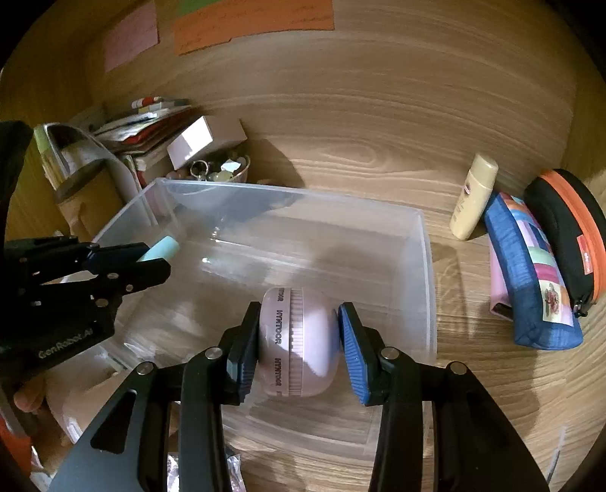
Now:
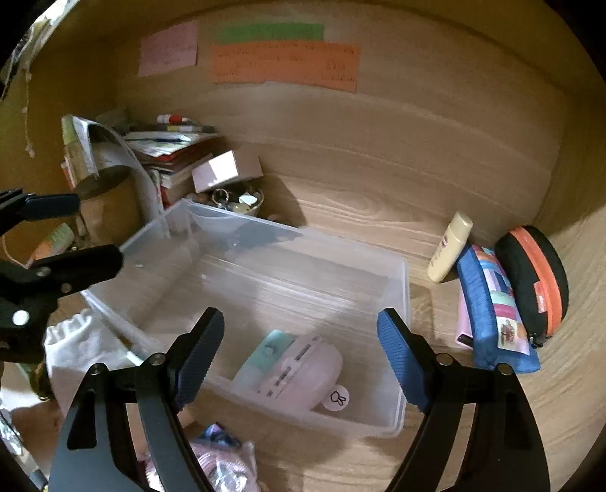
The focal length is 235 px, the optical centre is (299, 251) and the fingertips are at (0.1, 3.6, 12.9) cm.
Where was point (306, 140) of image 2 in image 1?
[288, 92]
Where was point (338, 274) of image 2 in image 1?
[346, 240]
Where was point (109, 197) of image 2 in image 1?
[85, 193]
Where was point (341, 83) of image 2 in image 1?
[316, 22]
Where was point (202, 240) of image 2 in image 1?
[188, 219]
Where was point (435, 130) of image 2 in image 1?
[433, 60]
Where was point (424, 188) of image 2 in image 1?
[433, 129]
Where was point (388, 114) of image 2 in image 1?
[376, 48]
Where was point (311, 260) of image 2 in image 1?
[314, 227]
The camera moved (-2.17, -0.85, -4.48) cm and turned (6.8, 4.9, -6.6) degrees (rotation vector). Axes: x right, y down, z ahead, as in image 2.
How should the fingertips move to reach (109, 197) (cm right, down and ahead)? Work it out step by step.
Same point in image 1: (85, 193)
Lens distortion: too large to triangulate
Depth by eye ≈ 20.9 cm
Right of the camera ≈ -23.0 cm
Down from the camera ≈ -6.6 cm
Offset = (right, down, depth) − fingertips = (-23.0, -6.6, 20.9) − (0.1, 3.6, 12.9) = (-23.1, -10.2, 8.0) cm
Between the fingers? no
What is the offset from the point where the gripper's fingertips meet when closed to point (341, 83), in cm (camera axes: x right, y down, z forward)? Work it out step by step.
Same point in image 1: (316, 22)
Lens distortion: too large to triangulate
Depth by eye ≈ 22.6 cm
Right of the camera ≈ 5.1 cm
Down from the camera ≈ -20.4 cm
Offset = (right, down, depth) − fingertips = (5.1, -20.4, 22.6) − (0.1, 3.6, 12.9) = (5.0, -24.0, 9.7) cm
Between the fingers? no
